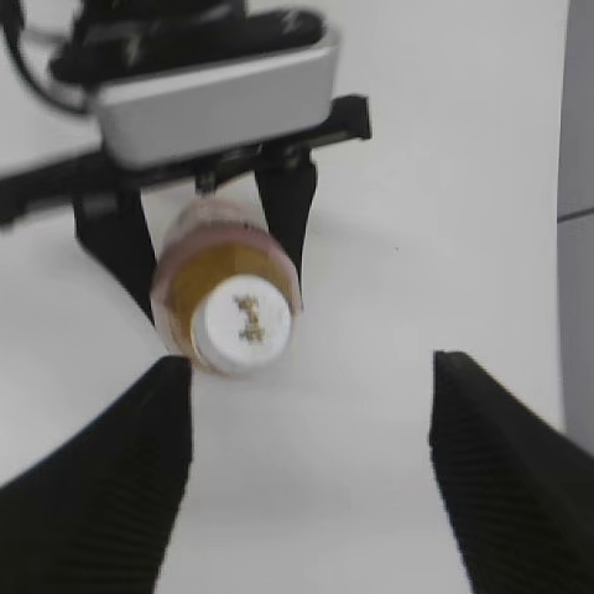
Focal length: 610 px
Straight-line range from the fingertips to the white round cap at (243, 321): 7.5 cm.
